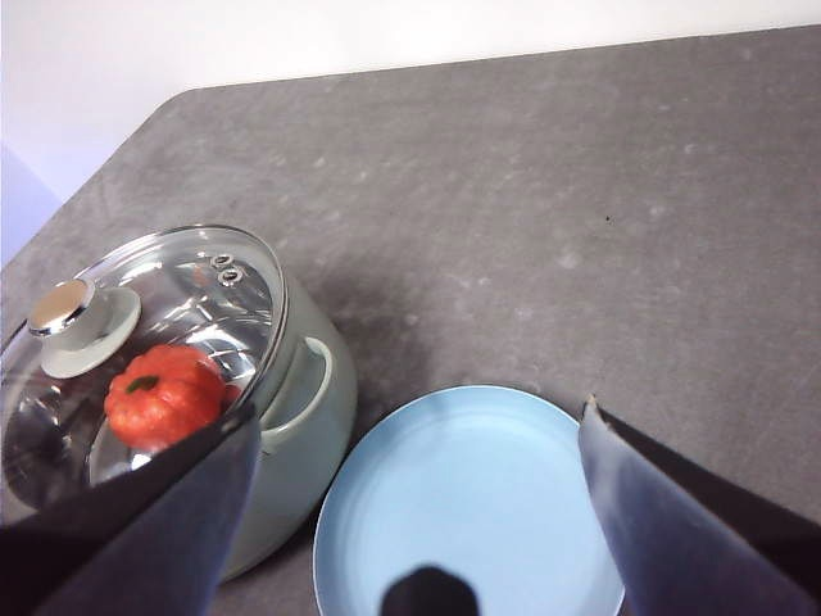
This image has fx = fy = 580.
In the pointing direction, the distance still to close between the jaws and the plate seen at (x=468, y=502) is 0.201 metres.
The sideways and vertical offset from the gripper's axis to the plate seen at (x=468, y=502) is 0.033 metres to the right and 0.192 metres down.
